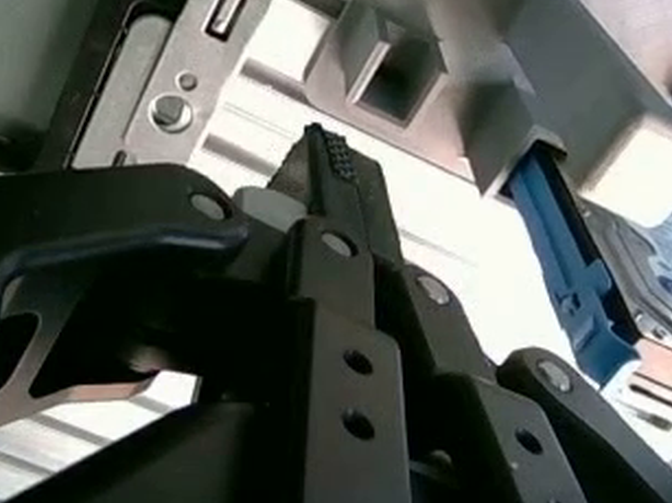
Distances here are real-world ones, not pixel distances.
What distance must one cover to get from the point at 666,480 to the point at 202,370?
2.26 inches

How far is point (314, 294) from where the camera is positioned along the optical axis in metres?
0.106

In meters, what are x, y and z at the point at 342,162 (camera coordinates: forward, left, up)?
(0.152, -0.001, 0.016)

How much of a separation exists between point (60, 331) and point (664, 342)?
0.202 m

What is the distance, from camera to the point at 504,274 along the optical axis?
1.408 ft

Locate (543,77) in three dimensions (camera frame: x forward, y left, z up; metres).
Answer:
(0.306, -0.072, 0.060)

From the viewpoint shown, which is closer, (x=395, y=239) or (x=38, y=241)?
(x=38, y=241)

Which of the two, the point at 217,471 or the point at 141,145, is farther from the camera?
the point at 141,145

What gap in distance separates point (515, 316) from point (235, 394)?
35.0cm

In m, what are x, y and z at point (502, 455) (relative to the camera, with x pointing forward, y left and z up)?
(0.090, -0.017, -0.021)

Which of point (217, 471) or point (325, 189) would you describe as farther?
point (325, 189)

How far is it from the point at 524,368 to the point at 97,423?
396 millimetres

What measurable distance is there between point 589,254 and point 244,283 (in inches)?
7.88

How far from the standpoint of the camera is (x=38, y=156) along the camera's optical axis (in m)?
0.201

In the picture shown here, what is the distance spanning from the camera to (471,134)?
38.3cm

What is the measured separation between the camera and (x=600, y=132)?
0.785 ft

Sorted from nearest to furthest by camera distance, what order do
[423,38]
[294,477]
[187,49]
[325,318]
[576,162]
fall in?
[294,477] → [325,318] → [187,49] → [576,162] → [423,38]

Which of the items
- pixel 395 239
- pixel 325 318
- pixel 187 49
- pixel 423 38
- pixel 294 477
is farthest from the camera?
pixel 423 38

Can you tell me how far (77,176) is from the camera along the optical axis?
4.14 inches

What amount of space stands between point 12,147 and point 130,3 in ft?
0.172

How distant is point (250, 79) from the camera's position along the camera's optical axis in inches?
14.56

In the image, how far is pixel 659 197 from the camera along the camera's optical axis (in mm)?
241

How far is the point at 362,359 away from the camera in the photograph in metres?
0.096
